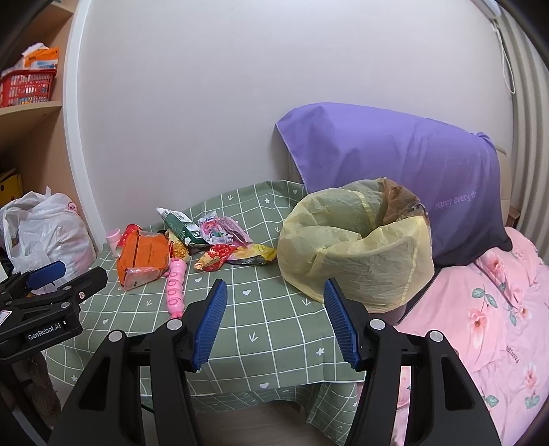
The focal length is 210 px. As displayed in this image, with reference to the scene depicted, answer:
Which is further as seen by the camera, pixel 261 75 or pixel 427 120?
pixel 427 120

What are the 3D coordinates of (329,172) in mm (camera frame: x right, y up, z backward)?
(125, 135, -463)

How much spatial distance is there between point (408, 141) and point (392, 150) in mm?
74

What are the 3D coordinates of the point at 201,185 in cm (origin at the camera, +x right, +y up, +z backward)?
(-20.0, 12.5, -54.8)

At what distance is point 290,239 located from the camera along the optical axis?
31.7cm

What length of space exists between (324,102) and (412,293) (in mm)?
486

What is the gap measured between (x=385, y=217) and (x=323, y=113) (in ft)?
1.00

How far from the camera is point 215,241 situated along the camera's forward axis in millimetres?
447

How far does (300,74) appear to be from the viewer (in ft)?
1.48

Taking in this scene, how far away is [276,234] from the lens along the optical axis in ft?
1.53

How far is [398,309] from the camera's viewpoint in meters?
0.35

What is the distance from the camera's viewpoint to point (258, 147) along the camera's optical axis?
0.53 m

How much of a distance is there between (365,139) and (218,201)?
410 millimetres

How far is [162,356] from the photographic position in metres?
0.06

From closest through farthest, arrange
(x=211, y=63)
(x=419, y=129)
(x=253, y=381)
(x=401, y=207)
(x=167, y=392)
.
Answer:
(x=167, y=392) < (x=253, y=381) < (x=401, y=207) < (x=211, y=63) < (x=419, y=129)

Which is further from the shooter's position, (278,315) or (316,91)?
(316,91)

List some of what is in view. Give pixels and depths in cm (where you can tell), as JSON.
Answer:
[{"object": "purple pillow", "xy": [394, 164], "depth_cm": 44.7}, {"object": "yellow trash bag", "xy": [356, 246], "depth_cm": 26.3}, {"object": "bed", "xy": [487, 309]}]

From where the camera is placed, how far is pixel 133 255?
396 millimetres
